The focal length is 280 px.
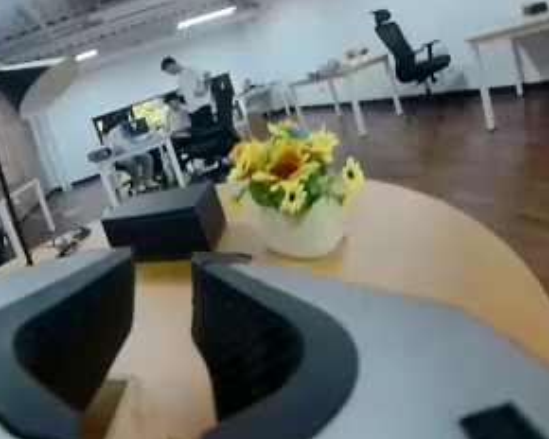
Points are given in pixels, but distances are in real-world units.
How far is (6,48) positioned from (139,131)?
2746 millimetres

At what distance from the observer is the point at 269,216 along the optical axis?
17.39 inches

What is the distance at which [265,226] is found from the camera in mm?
458

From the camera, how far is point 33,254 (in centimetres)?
61.3

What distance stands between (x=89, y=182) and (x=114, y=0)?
3.48 metres

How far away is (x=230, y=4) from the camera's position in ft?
13.92

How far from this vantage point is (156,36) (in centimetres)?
389.3

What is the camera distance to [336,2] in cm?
348.0

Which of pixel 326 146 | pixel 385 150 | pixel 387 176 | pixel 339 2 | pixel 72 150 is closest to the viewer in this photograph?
pixel 326 146

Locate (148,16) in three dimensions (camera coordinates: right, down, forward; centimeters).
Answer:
(-184.1, -319.0, 342.0)

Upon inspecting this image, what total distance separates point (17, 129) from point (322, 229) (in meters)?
5.80

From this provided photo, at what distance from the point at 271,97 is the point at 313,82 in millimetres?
2088

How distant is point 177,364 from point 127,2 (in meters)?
4.11

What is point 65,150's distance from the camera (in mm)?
4162

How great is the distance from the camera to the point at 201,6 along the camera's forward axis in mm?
4013

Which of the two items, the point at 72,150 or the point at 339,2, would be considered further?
the point at 72,150

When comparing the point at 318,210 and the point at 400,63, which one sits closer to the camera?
the point at 318,210

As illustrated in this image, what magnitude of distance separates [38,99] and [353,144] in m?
3.17

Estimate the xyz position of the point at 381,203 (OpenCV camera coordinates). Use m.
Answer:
(0.184, -0.021, 0.527)

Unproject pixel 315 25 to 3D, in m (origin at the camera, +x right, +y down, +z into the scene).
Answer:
(0.857, -2.931, 3.991)

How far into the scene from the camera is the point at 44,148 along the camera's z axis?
13.054 ft

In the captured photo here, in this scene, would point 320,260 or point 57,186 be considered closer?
point 320,260

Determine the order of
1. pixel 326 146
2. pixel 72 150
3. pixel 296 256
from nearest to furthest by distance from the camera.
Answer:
pixel 326 146
pixel 296 256
pixel 72 150
